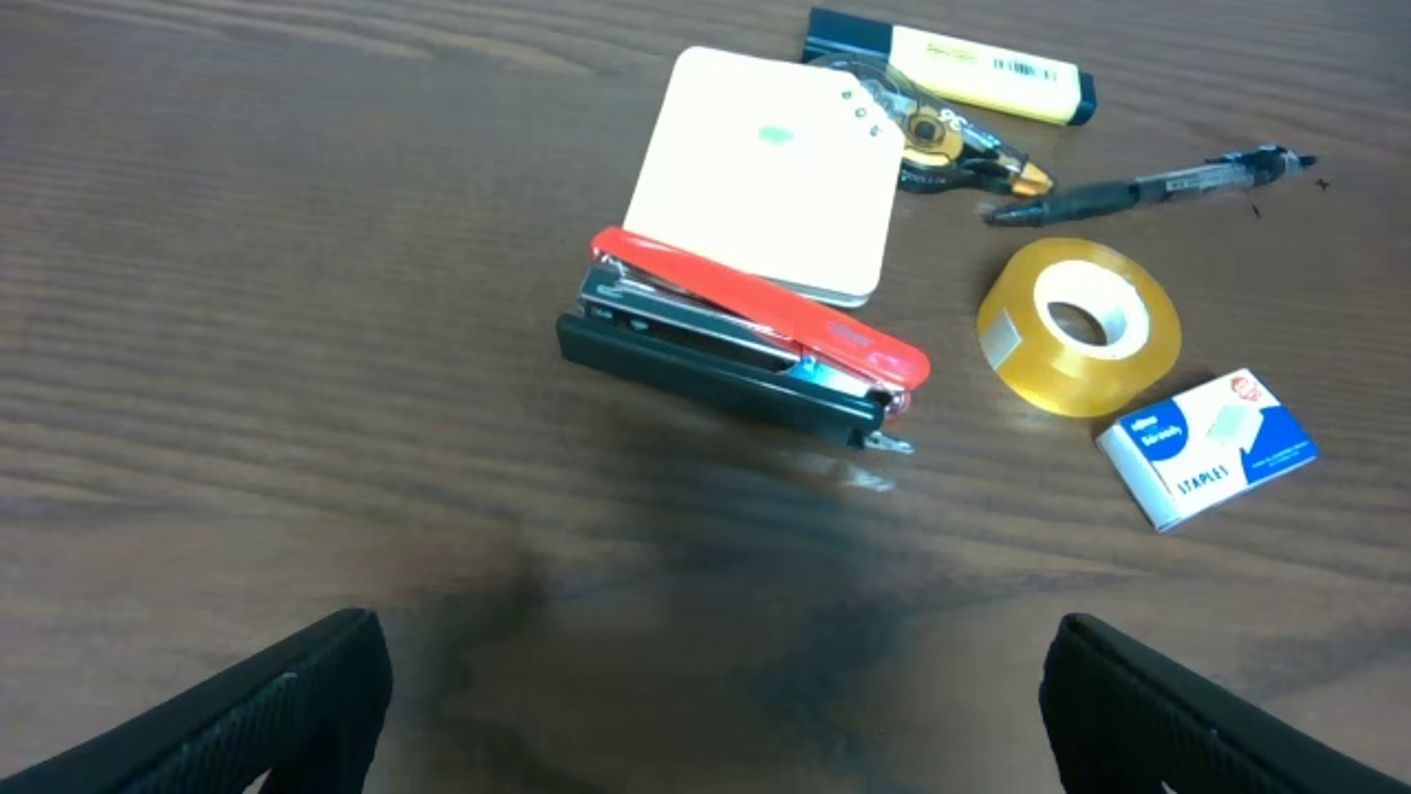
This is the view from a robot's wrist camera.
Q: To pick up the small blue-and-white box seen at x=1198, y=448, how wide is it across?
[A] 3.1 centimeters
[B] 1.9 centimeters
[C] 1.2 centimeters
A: A
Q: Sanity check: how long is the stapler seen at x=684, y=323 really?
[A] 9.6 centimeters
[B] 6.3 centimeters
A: A
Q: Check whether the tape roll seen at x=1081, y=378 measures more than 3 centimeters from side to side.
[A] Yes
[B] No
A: A
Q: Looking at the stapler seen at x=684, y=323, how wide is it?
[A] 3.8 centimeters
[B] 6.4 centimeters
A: A
